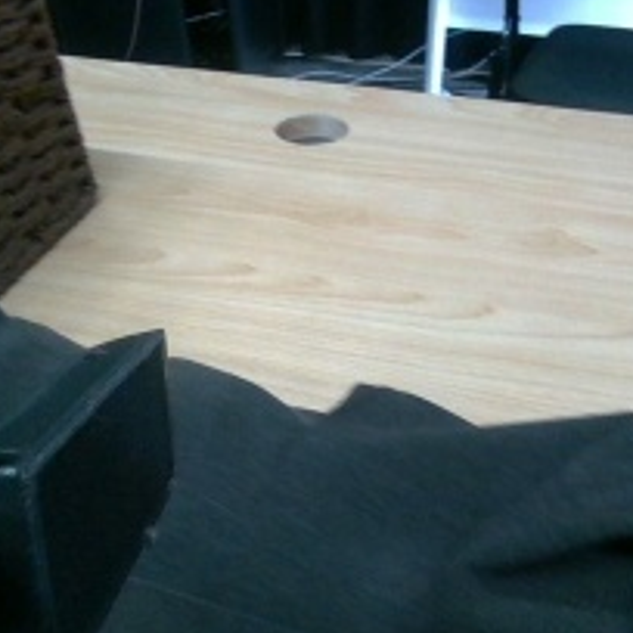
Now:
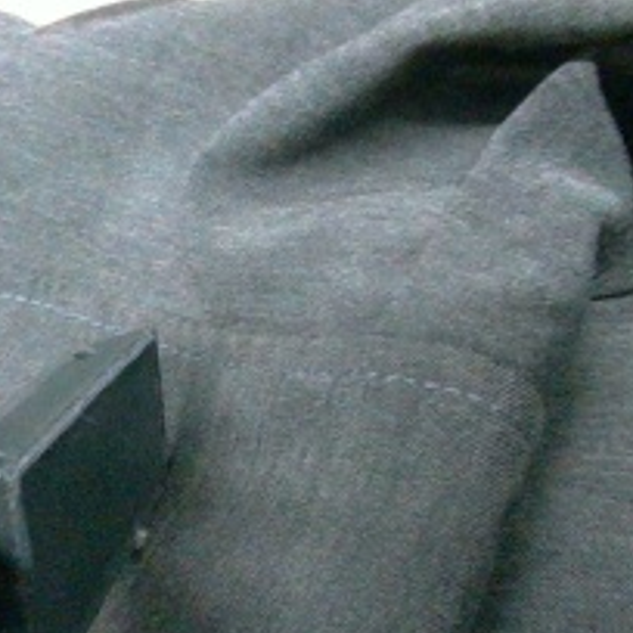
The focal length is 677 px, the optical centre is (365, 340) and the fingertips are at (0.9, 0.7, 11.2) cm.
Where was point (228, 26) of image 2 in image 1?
[445, 454]
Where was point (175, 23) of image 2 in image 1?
[412, 447]
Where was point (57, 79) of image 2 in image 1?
[329, 475]
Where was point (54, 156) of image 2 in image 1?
[328, 531]
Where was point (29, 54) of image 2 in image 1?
[307, 452]
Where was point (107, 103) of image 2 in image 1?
[364, 497]
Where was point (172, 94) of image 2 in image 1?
[410, 497]
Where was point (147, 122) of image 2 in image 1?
[392, 514]
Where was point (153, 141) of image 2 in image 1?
[396, 528]
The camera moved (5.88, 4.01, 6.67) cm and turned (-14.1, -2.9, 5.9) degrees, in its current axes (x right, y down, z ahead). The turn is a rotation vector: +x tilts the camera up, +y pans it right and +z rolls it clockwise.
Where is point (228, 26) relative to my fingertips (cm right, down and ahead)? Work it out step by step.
In image 1: (445, 454)
Lens distortion: small
With the camera's turn undone = (445, 454) rotated by (14.1, 2.9, -5.9) degrees = (482, 276)
Disparity in x = 482 - 228 = 254 px
Pixels from centre = 482 - 365 = 117 px
Depth = (focal length · move right - pixels from centre · move ahead) / disparity = (677 · 5.88 - 117 · 6.67) / 254 = (3980.76 - 780.39) / 254 = 3200.37 / 254 = 12.6 cm
Right of the camera = (x - centre x) · depth / focal length = (228 - 365) · 12.6 / 677 = -2.5 cm
Down from the camera = (y - centre y) · depth / focal length = (26 - 340) · 12.6 / 677 = -5.8 cm
From the fingertips = (right, down, depth) - fingertips = (-2.5, -5.8, 12.6) - (0.9, 0.7, 11.2) = (-3.4, -6.5, 1.4) cm
Between the fingers? no
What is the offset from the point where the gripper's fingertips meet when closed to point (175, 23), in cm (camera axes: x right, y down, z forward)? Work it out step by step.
In image 1: (412, 447)
Lens distortion: small
With the camera's turn undone = (412, 447) rotated by (14.1, 2.9, -5.9) degrees = (448, 273)
Disparity in x = 448 - 175 = 273 px
Pixels from centre = 448 - 365 = 83 px
Depth = (focal length · move right - pixels from centre · move ahead) / disparity = (677 · 5.88 - 83 · 6.67) / 273 = (3980.76 - 553.61) / 273 = 3427.15 / 273 = 12.6 cm
Right of the camera = (x - centre x) · depth / focal length = (175 - 365) · 12.6 / 677 = -3.5 cm
Down from the camera = (y - centre y) · depth / focal length = (23 - 340) · 12.6 / 677 = -5.9 cm
From the fingertips = (right, down, depth) - fingertips = (-3.5, -5.9, 12.6) - (0.9, 0.7, 11.2) = (-4.4, -6.6, 1.4) cm
Between the fingers? no
